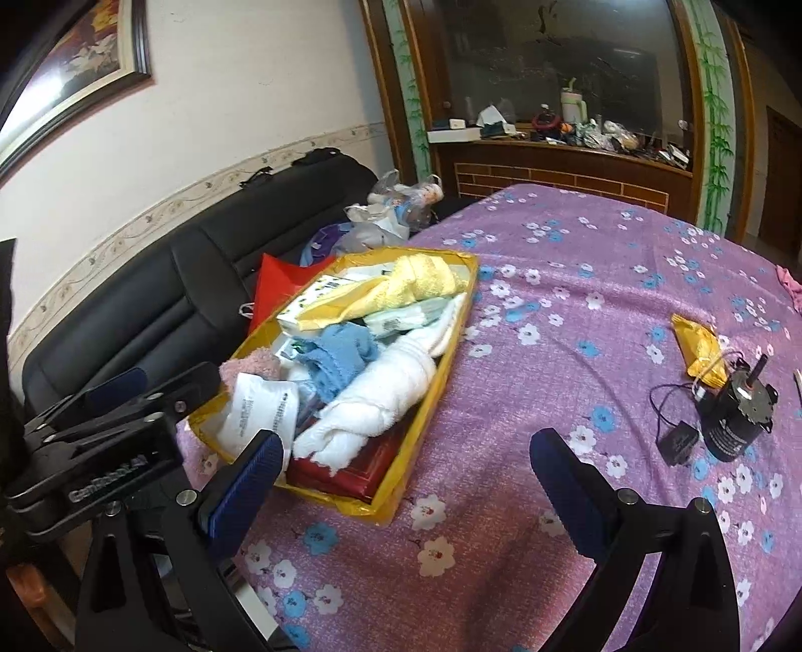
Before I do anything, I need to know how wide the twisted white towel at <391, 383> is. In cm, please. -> 3.6 cm
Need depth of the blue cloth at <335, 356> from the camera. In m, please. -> 0.189 m
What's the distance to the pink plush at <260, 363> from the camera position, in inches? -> 9.9 in
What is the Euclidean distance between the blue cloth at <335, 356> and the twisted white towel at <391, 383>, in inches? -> 1.6 in
